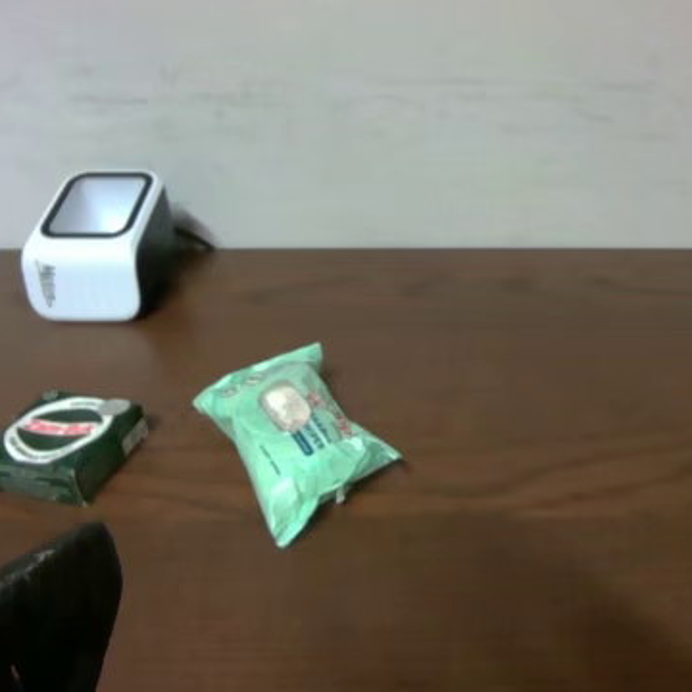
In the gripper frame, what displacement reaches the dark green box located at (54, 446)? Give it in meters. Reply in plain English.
Go 0.192 m to the left, 0.113 m down and 0.199 m forward.
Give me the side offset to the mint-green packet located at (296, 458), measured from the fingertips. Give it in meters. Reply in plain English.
0.062 m to the left, roughly.
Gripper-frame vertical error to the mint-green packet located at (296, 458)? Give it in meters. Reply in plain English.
Go 0.110 m down.
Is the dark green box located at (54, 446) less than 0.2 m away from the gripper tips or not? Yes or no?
No.
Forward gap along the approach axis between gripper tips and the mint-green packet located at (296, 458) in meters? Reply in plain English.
0.187 m more.
